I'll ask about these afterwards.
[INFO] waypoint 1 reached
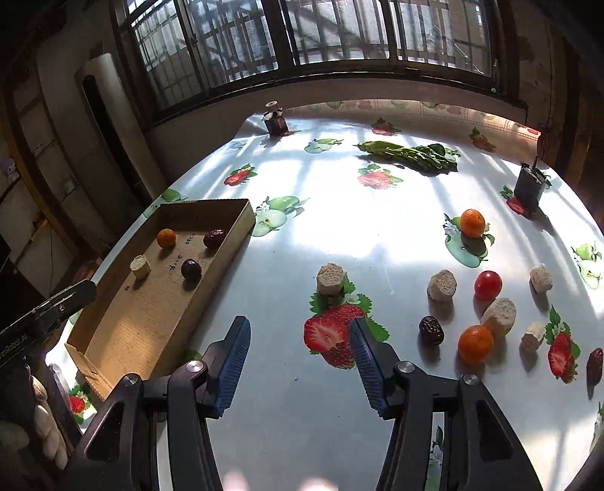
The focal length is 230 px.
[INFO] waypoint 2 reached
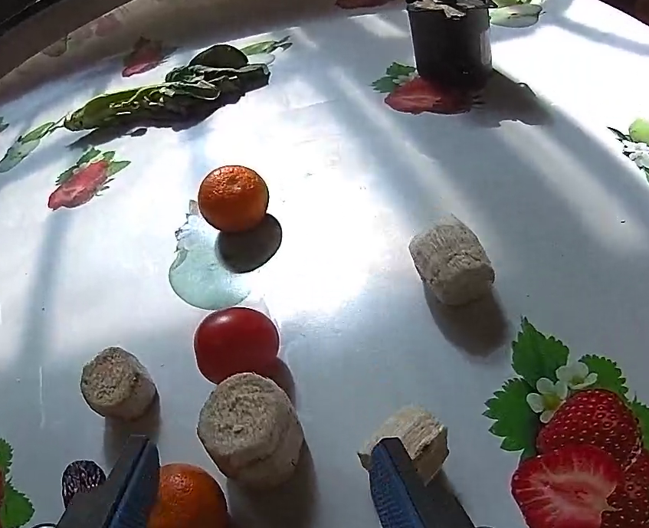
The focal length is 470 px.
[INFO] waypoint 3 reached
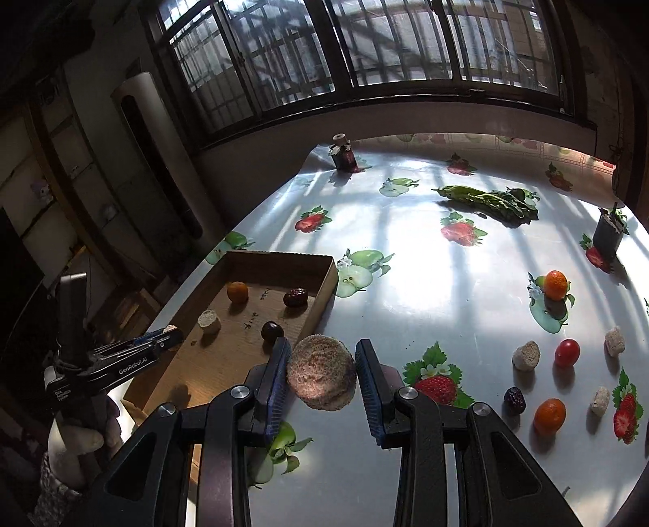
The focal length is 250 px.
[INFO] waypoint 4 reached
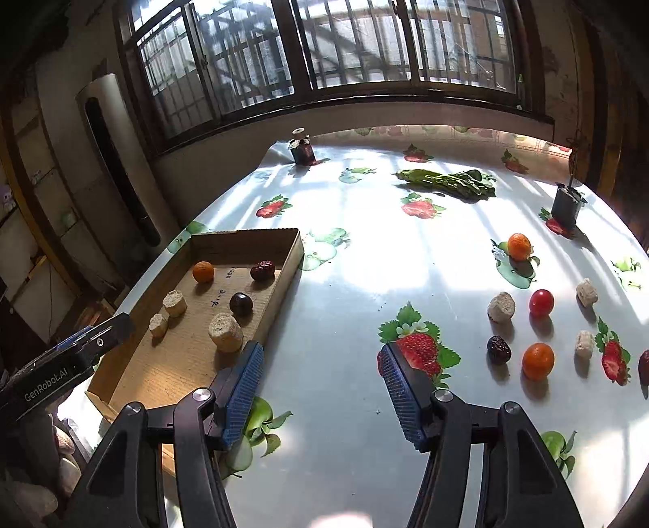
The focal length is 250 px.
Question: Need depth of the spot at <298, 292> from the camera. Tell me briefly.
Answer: 0.280 m.

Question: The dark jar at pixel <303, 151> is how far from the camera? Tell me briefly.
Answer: Around 0.604 m.

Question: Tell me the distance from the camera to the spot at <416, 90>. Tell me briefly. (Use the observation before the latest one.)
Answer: Looks like 0.912 m.

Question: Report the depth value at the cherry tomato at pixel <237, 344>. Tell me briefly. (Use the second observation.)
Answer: Roughly 0.163 m from the viewpoint.

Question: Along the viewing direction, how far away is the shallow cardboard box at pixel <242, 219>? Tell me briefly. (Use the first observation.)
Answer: It's roughly 0.278 m from the lens.

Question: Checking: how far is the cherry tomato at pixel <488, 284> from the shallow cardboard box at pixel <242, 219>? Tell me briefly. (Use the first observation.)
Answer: Somewhere around 0.282 m.

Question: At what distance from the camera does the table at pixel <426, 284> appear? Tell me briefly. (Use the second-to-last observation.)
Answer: About 0.280 m.

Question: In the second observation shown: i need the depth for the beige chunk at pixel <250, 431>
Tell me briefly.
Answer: Somewhere near 0.132 m.

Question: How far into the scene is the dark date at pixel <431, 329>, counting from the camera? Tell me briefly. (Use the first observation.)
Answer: Approximately 0.159 m.

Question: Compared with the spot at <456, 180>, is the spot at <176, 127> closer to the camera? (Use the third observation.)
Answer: nope

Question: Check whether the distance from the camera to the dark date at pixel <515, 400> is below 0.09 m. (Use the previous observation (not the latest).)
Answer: nope

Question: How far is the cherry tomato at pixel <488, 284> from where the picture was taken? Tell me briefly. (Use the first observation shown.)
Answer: That's 0.162 m.

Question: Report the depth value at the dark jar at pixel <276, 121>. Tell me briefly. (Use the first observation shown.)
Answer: The dark jar at pixel <276, 121> sits about 0.546 m away.

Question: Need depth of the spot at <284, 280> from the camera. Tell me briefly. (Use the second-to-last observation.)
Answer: Around 0.352 m.

